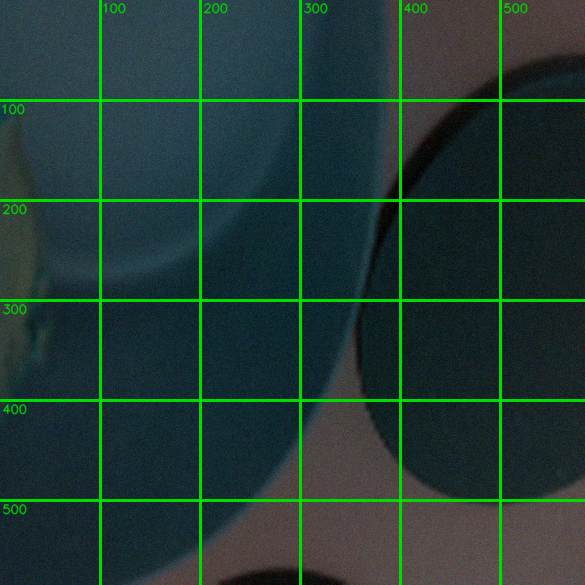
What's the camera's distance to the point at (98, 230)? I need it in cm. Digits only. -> 12.3
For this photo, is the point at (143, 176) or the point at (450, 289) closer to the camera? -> point at (143, 176)
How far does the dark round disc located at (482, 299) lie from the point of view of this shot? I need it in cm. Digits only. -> 14.7
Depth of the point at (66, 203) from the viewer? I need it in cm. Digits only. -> 12.1
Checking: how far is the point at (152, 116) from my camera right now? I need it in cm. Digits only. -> 11.6
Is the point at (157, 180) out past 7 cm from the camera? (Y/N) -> Y
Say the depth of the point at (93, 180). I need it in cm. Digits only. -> 12.0
